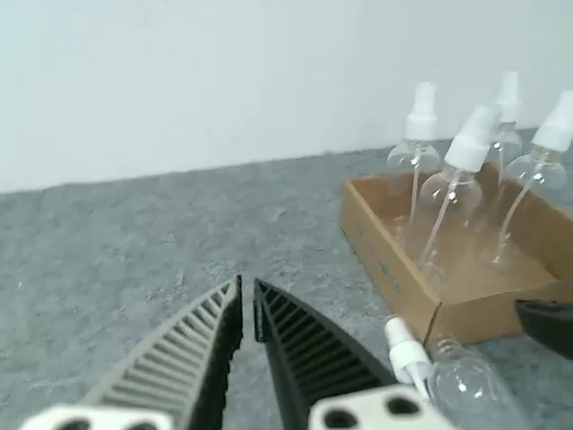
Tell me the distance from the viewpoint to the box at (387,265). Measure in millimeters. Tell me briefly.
From the viewpoint of this photo, the box at (387,265) is 303 millimeters away.

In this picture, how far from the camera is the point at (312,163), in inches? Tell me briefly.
In camera coordinates, the point at (312,163) has a depth of 19.9 inches.

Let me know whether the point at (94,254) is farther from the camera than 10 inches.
yep

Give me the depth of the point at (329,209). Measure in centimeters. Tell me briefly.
The point at (329,209) is at a depth of 42.2 centimeters.

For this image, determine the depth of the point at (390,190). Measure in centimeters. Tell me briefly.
Relative to the camera, the point at (390,190) sits at a depth of 34.7 centimeters.

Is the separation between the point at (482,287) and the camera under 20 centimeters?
nope

